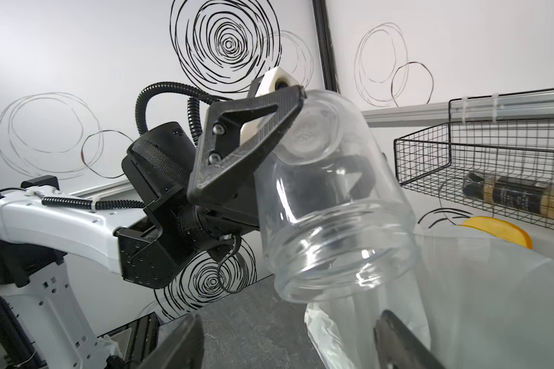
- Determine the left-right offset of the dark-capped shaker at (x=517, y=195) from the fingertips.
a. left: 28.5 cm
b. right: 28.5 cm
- b.
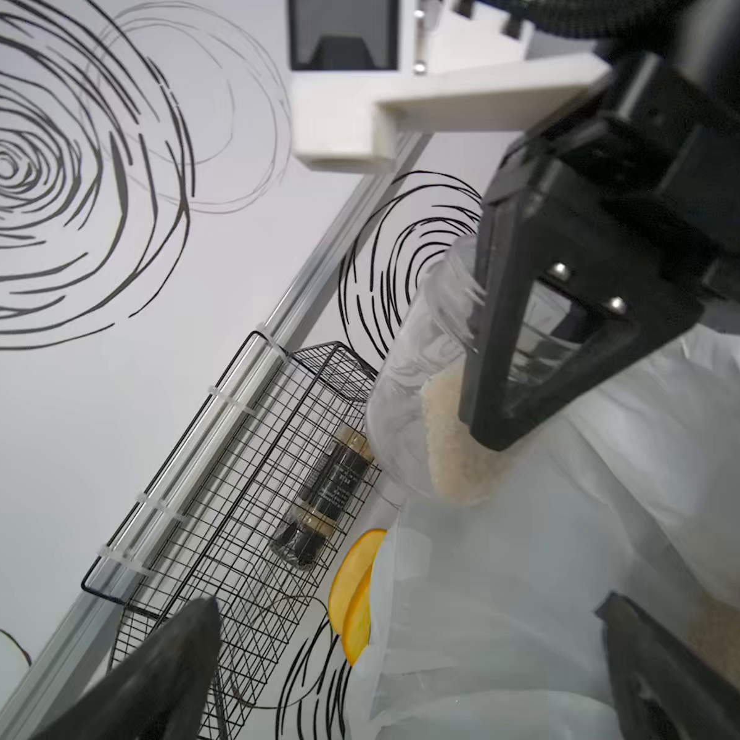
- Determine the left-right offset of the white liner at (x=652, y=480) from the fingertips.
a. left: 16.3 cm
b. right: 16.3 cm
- b.
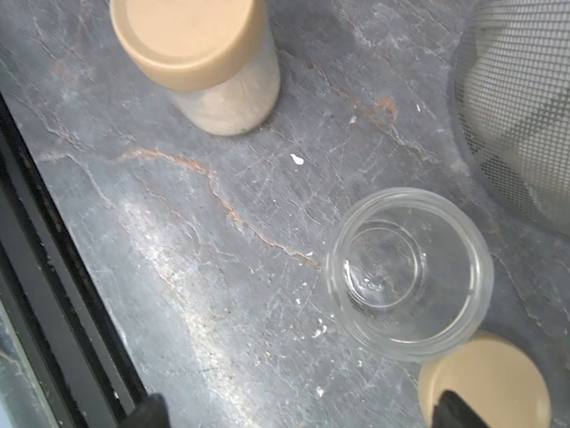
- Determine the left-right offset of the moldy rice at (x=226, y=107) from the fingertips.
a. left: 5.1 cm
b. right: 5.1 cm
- a.
